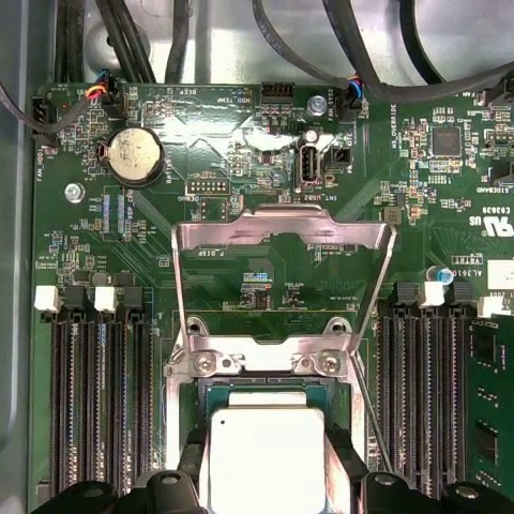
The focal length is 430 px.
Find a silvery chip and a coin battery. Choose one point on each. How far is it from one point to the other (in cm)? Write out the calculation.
Silvery chip: pixel (269, 454), depth ≈ 14.4 cm
Coin battery: pixel (135, 155), depth ≈ 16.0 cm
Offset in the image plane ≈ 11.7 cm
Depth offset = 16.0 - 14.4 = 1.6 cm
Straight-line distance = √(offset in the image plane² + depth offset²) = √(11.7² + 1.6²) = 11.8 cm
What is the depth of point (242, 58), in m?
0.182
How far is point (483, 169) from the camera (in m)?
0.168
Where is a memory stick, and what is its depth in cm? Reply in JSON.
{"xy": [492, 407], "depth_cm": 14.4}
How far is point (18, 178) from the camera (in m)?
0.157
